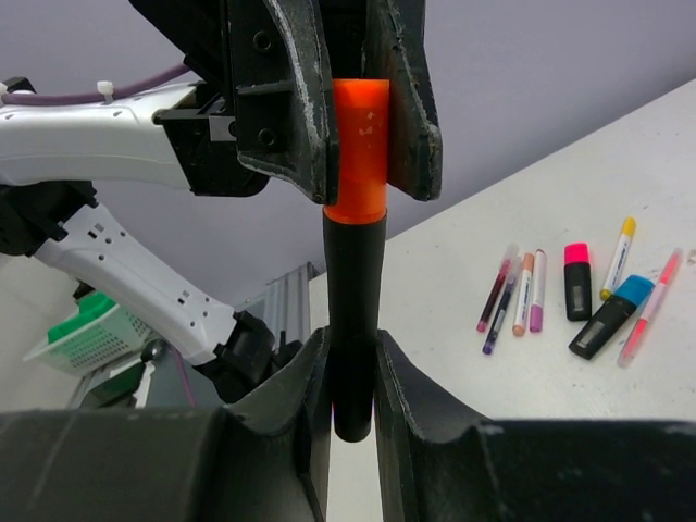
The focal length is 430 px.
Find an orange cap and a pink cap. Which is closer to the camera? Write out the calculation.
Orange cap: at (361, 100), depth: about 8.5 cm
Pink cap: at (576, 252), depth: about 49.4 cm
Compare the depths: 8.5 < 49.4
Closer: orange cap
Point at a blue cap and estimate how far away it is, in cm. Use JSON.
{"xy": [636, 287], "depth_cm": 42.7}
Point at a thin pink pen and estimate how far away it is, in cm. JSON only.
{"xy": [626, 356], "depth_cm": 39.6}
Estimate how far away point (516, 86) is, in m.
0.65
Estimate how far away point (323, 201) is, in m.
0.08
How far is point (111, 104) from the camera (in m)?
0.28
